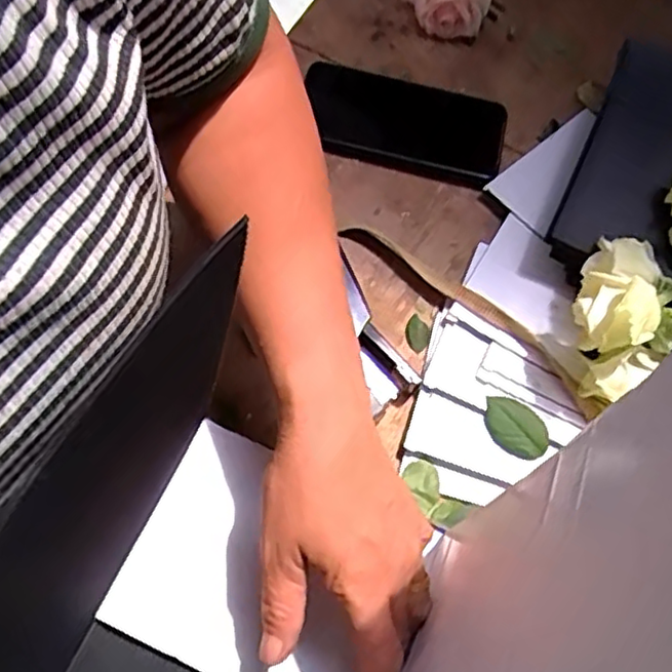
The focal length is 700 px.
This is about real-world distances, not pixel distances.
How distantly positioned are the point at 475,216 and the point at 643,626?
309 mm

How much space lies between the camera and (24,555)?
0.373 metres

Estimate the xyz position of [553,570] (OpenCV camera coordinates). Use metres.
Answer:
(0.103, 0.111, 0.335)

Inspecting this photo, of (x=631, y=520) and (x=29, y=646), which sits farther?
(x=29, y=646)

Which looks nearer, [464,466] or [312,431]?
[312,431]

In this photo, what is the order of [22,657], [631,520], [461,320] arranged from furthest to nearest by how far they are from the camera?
[461,320] → [22,657] → [631,520]

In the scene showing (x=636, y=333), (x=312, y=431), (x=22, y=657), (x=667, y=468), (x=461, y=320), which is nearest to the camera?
(x=667, y=468)

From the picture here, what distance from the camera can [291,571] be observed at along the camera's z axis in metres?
0.328

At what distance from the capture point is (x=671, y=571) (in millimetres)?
292

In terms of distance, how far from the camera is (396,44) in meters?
0.594

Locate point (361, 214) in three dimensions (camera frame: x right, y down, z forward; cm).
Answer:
(1.9, -9.2, 52.8)

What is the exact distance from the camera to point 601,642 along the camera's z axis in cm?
33.4

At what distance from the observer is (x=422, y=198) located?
20.43 inches

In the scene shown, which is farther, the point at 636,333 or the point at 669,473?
the point at 636,333

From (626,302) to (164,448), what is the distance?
0.270 meters

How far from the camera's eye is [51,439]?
0.245 metres

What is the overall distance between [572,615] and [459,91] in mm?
419

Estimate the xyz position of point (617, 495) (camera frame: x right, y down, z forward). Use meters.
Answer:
(0.112, 0.064, 0.282)

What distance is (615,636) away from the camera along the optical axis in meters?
0.328

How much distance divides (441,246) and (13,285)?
1.183ft

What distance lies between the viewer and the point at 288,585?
1.081 feet

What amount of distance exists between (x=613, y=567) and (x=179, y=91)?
0.941 ft

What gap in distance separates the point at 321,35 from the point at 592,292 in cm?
32.4
